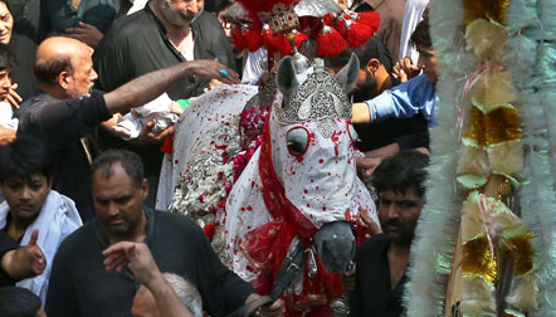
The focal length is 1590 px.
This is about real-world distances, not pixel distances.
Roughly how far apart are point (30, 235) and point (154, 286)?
2.44m

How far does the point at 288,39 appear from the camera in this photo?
23.9 ft

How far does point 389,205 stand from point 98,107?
6.90ft

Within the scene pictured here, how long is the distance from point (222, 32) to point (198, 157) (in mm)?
2112

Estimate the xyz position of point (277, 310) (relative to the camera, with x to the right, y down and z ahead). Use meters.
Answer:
(0.00, 0.64, 6.67)

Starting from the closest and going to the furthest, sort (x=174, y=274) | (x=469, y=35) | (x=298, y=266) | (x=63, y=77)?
(x=469, y=35)
(x=174, y=274)
(x=298, y=266)
(x=63, y=77)

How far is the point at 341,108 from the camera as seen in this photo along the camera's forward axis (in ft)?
22.7

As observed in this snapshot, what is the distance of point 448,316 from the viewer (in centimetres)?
487

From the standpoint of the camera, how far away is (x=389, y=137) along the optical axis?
29.4 feet

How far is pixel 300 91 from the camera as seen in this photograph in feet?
22.7

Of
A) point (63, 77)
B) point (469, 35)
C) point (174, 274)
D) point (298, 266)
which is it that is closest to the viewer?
point (469, 35)

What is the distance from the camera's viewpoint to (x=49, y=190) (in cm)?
787

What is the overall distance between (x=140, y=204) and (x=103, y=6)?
4652 mm

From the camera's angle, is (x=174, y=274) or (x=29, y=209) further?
(x=29, y=209)

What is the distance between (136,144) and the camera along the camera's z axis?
8.93 meters

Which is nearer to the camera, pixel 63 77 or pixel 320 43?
pixel 320 43

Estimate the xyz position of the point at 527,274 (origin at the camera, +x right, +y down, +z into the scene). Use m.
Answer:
(0.75, 0.35, 4.79)

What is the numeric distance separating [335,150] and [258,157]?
2.14 feet

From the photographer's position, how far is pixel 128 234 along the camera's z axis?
22.6ft

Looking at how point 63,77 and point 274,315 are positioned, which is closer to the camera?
point 274,315

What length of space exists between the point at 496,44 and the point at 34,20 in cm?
733

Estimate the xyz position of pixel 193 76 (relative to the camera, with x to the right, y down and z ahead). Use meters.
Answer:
(-0.46, -0.45, 8.65)

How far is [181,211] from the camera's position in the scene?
7801 millimetres
